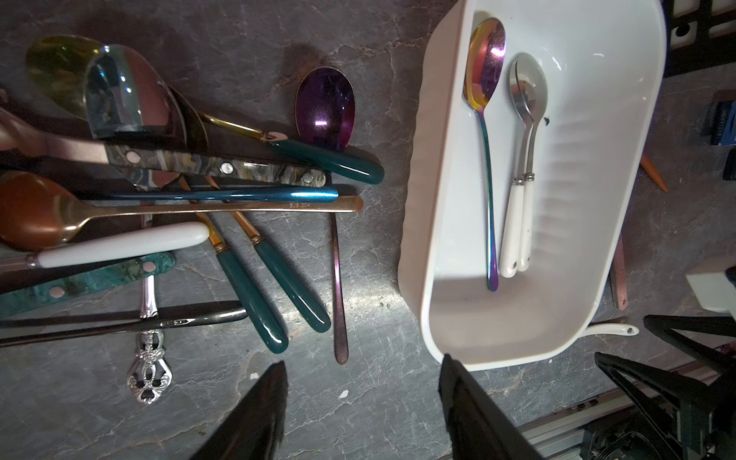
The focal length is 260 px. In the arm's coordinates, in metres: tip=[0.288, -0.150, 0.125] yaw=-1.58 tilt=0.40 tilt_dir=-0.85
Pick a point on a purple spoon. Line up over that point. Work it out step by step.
Purple spoon: at (326, 98)
Going straight down, the gripper lands at: (321, 267)
Offset right in the image ~ 0.003 m
Offset up in the image ~ 0.109 m
Image right, in the arm's axes = (cos(yaw), sin(yaw)) = (cos(-1.58), sin(-1.58)) = (-0.009, -1.000)
Image up, in the arm's axes = (-sin(yaw), cos(yaw)) = (1.000, -0.009)
Move = offset right * image right + offset up * image up = 0.003 * (-0.009, -1.000) + 0.109 * (1.000, -0.009) = (0.109, -0.004) m
Goal = tip + move = (0.288, -0.150) + (0.109, -0.004) = (0.397, -0.154) m
Length of the move = sqrt(0.109**2 + (-0.004)**2) = 0.109 m
Already lined up (within 0.02 m)? 0.109 >= 0.02, so no
